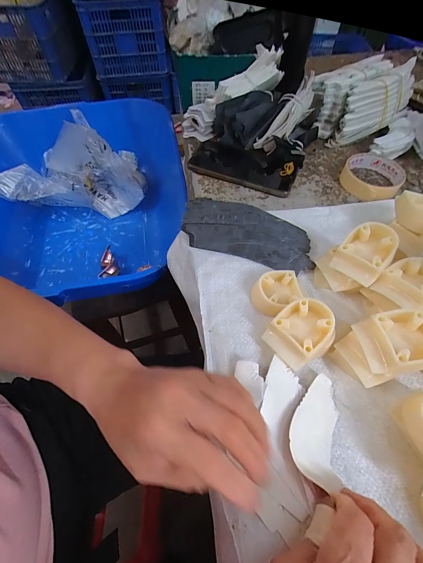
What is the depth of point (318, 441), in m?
0.215
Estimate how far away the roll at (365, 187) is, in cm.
40.2
